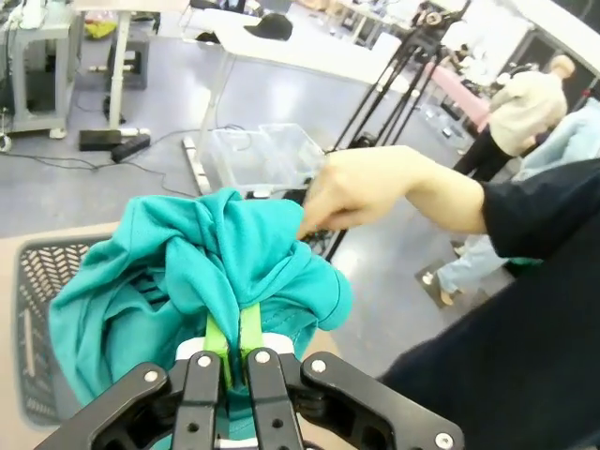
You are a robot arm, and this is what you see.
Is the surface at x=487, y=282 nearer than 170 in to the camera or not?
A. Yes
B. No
A
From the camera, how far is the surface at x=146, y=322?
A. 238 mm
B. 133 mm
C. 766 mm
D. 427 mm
B
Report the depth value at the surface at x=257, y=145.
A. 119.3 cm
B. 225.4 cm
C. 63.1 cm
B
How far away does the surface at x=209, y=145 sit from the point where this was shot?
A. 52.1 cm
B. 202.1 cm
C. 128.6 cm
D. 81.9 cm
B
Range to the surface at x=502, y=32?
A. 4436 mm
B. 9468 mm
A
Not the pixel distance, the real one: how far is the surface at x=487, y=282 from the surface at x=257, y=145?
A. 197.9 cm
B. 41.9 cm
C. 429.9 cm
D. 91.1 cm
A
